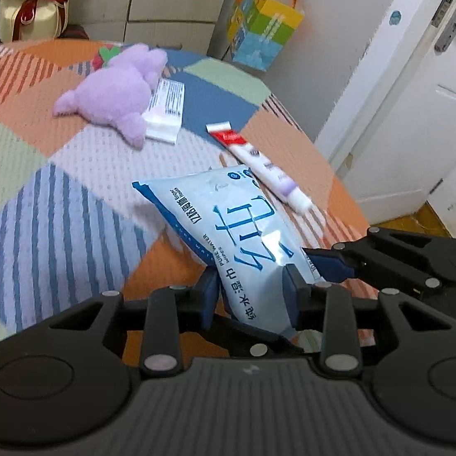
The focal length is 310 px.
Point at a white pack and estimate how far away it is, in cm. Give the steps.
Location: (219, 212)
Opposite edges: (207, 263), (275, 211)
Size in the image = √((275 - 207)² + (263 - 211)²) = 86 px
Real size ≈ 4.7 cm
Distance from the camera = focal length · real size / size in the image = 310 · 4.7 / 86 = 16.9 cm
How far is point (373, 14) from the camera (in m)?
0.526
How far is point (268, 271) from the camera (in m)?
0.155
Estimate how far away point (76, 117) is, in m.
0.267
